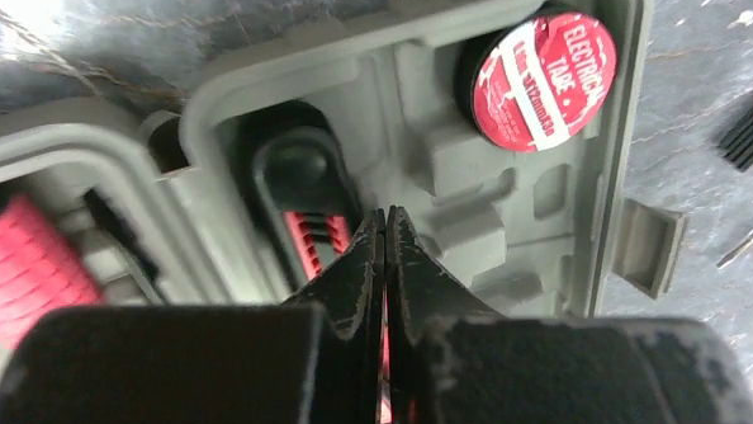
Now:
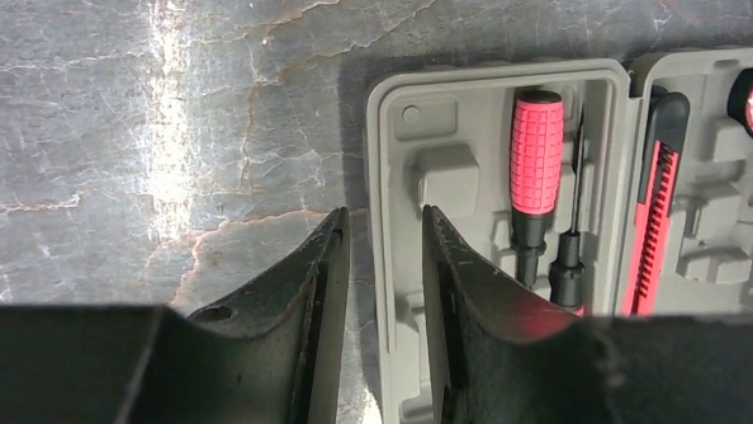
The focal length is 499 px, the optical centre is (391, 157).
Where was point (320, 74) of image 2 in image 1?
out of view
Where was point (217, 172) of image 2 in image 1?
out of view
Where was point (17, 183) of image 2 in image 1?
out of view
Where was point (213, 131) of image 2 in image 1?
out of view
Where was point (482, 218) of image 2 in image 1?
hidden
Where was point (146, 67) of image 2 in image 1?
out of view
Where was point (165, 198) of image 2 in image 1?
out of view
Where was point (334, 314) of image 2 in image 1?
on the gripper
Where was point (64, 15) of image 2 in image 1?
out of view
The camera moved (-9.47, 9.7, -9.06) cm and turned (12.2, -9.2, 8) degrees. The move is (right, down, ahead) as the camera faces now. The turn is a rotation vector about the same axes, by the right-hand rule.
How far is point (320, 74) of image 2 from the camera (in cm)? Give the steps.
Same point in image 1: out of view, so can't triangulate
Depth ≈ 21.1 cm
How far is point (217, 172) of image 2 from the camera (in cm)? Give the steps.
Same point in image 1: out of view, so can't triangulate
Depth ≈ 21.2 cm
